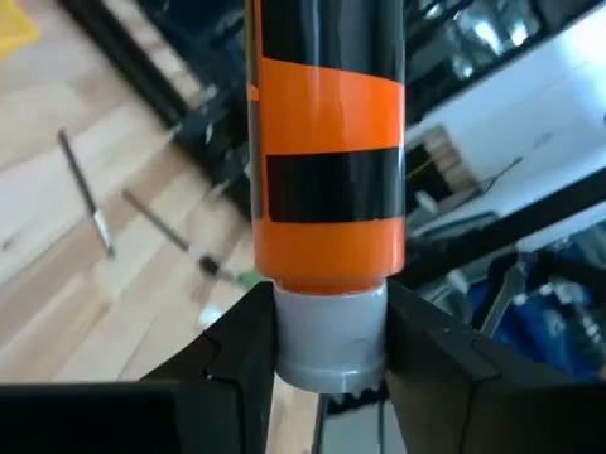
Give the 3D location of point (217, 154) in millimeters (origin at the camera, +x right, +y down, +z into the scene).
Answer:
(-132, -112, 630)

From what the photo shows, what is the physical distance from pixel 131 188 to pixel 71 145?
0.264ft

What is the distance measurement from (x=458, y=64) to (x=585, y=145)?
1.461 meters

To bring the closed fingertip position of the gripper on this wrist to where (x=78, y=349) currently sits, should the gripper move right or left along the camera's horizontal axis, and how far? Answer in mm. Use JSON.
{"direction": "left", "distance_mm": 202}

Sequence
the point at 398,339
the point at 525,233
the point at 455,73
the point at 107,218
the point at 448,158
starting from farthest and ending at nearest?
the point at 448,158
the point at 455,73
the point at 525,233
the point at 107,218
the point at 398,339

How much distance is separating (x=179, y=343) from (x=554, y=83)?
4.541 m

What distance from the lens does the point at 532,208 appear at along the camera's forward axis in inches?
23.56

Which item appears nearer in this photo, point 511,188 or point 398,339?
point 398,339

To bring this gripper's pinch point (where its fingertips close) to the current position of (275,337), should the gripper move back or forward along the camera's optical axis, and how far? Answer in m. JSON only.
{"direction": "back", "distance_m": 0.019}

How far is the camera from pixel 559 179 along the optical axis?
4.224 metres

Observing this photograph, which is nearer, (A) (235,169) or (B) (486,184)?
(A) (235,169)

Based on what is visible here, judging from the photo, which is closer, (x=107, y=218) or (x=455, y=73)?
(x=107, y=218)

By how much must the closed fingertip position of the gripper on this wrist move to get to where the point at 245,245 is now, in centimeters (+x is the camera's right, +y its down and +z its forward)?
(-9.7, 0.9, 52.8)

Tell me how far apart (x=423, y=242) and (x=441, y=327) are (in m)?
0.604

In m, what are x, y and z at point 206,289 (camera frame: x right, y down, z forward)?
(-0.123, 0.080, 0.517)

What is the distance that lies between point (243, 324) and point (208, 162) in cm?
58.4

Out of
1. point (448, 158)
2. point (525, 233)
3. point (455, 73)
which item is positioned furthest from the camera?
point (448, 158)

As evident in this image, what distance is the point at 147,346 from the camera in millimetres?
405

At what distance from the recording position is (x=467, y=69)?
163.79 inches

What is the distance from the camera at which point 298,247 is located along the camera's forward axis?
0.272 feet

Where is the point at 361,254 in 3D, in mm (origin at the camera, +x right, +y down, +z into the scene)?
(12, 5, 83)

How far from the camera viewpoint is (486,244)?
625 mm

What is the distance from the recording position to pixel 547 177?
4267 millimetres

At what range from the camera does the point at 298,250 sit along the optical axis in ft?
0.272

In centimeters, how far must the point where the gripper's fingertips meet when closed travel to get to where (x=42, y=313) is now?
32.5

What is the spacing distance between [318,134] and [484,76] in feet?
15.254

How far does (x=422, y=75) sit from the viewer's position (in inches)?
171.64
